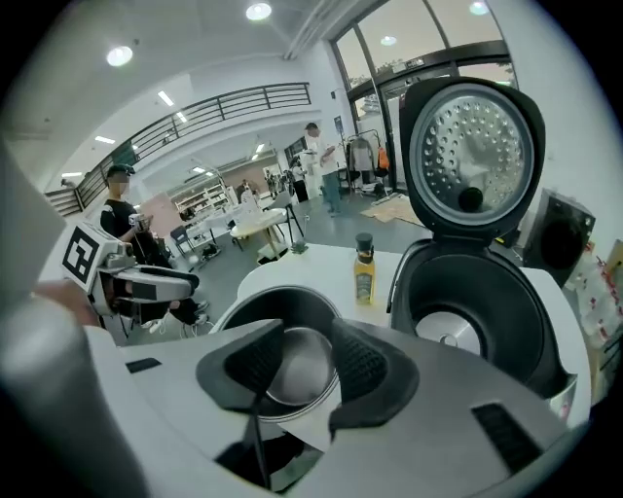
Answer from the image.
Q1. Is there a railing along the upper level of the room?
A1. Yes, a dark railing runs along the upper level.

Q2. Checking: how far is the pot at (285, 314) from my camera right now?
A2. 0.33 m.

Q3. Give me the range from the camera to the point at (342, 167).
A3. 3.69 m.

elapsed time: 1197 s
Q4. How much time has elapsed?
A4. 1197 seconds

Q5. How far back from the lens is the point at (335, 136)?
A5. 3.42 m.

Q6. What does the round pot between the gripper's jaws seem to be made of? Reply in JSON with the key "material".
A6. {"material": "metal"}

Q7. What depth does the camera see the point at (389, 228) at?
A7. 2.01 m.

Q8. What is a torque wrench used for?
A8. Tightening bolts to a set torque

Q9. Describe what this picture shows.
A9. A fisheye view past a gripper's dark jaws shows a white table with a metal pot, a small bottle and an open-lidded cooker, with people standing in a large bright room behind.

